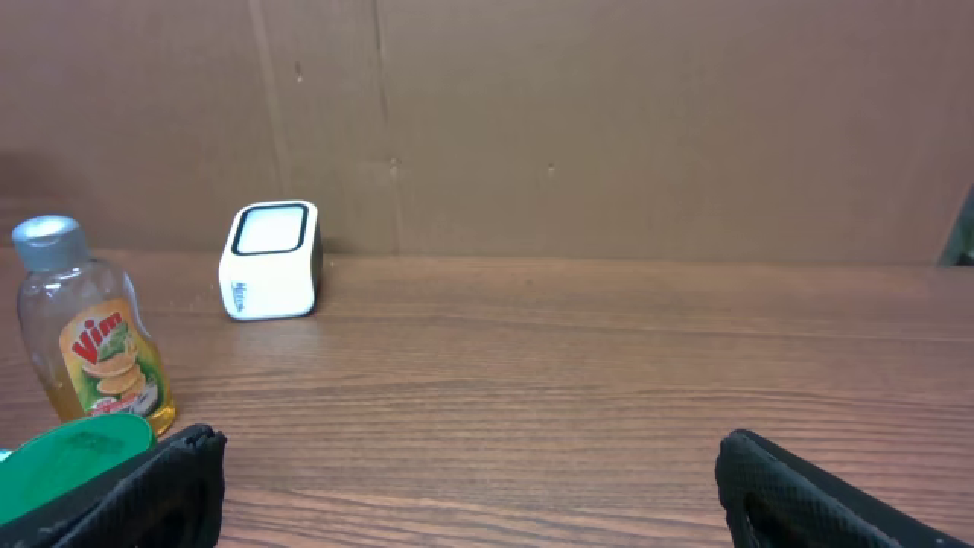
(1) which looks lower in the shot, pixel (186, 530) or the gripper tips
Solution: In the shot, pixel (186, 530) appears lower than the gripper tips.
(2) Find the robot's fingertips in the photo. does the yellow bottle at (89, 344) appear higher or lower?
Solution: In the photo, the yellow bottle at (89, 344) appears higher than the robot's fingertips.
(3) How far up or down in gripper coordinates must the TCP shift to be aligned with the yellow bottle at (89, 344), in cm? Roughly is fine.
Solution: Move the gripper 10 cm down.
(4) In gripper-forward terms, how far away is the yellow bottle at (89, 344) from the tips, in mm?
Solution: Roughly 184 mm ahead of the tips.
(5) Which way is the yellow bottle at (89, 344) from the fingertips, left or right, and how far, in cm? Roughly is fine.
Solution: It's 25 cm left.
